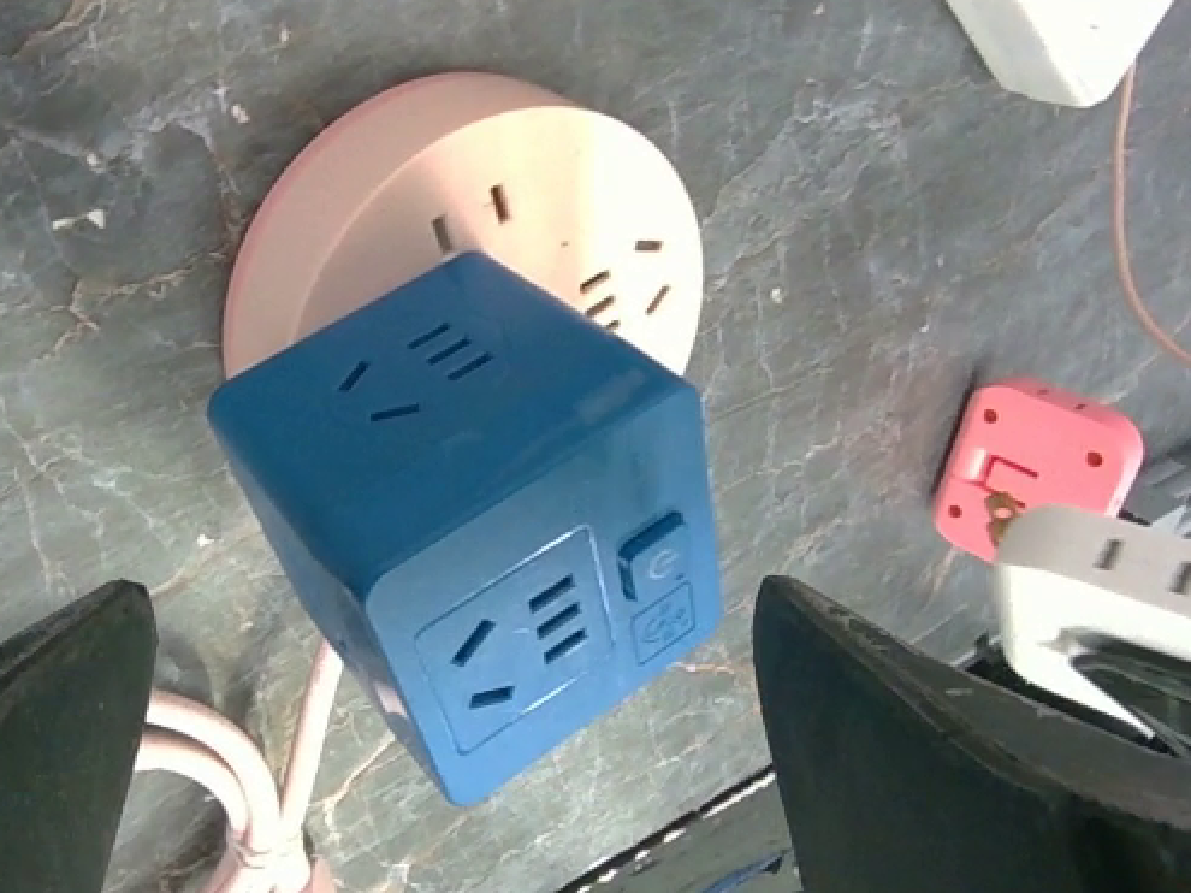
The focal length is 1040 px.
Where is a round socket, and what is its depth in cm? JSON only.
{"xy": [470, 164], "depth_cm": 18.2}
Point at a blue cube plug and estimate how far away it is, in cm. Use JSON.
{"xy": [463, 441], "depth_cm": 15.0}
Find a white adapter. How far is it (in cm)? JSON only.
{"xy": [1100, 578], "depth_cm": 19.8}
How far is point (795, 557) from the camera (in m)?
0.36
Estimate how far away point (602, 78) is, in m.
0.22
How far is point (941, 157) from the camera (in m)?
0.30
